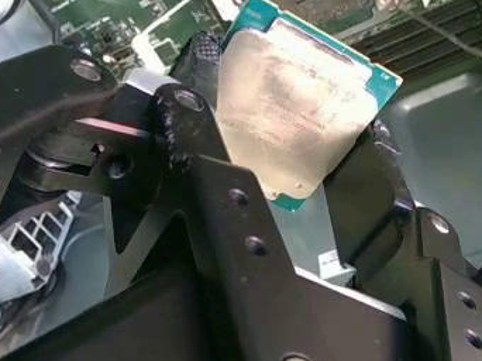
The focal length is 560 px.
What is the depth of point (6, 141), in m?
0.080
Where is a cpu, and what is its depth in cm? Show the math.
Location: (295, 105)
Endpoints: (218, 67), (349, 147)
Size in pixels = sqrt((349 - 218)^2 + (147 - 67)^2) = 153 px
Physical size: about 4.1 cm
Depth = focal length * physical size / size in pixels = 560 * 4.1 / 153 = 15.0 cm
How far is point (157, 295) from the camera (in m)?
0.072
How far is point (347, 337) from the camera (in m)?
0.081
